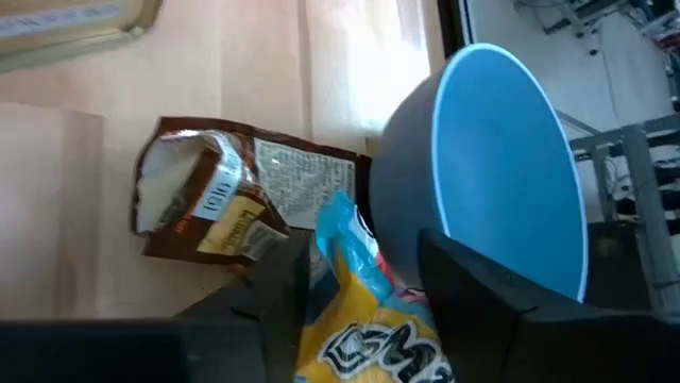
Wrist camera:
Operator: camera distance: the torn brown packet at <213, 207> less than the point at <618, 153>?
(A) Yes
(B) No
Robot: A
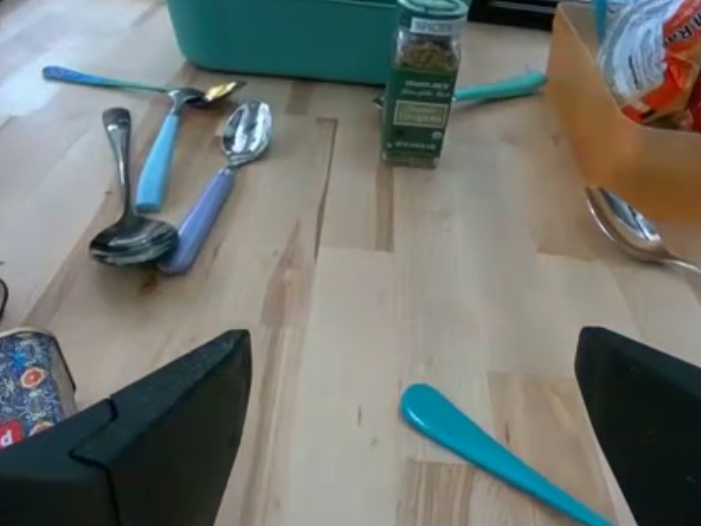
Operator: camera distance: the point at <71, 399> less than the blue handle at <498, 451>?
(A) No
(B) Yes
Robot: B
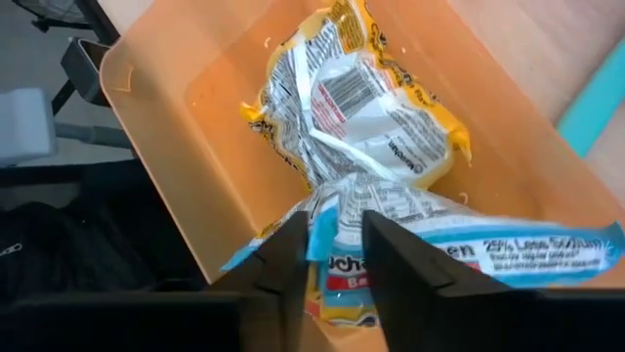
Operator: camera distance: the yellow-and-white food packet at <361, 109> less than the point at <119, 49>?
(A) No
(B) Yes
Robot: B
